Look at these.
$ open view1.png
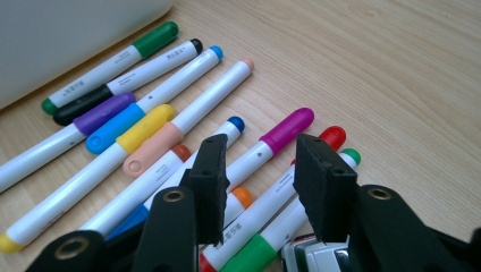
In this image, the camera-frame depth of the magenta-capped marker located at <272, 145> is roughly 7.0 inches.
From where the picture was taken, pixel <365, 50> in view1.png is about 9.3 inches away.
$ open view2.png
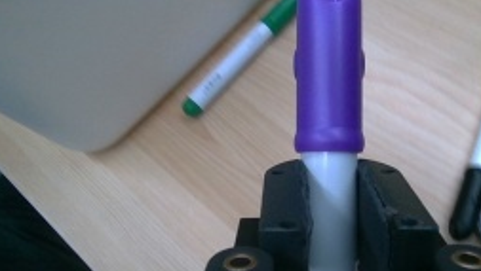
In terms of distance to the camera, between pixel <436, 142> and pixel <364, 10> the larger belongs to pixel <364, 10>.
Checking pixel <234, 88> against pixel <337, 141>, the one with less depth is pixel <337, 141>.
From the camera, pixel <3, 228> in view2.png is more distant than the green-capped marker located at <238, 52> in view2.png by 3.5 inches.
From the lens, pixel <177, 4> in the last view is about 10.7 inches away.
